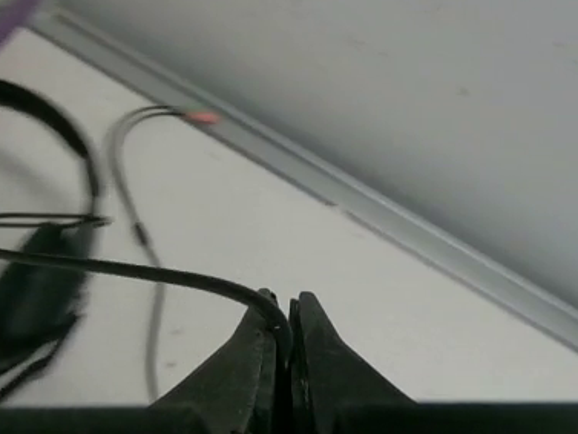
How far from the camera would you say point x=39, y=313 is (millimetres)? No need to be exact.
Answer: 318mm.
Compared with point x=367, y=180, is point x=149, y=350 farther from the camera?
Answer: No.
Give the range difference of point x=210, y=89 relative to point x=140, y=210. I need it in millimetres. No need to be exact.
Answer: 106mm.
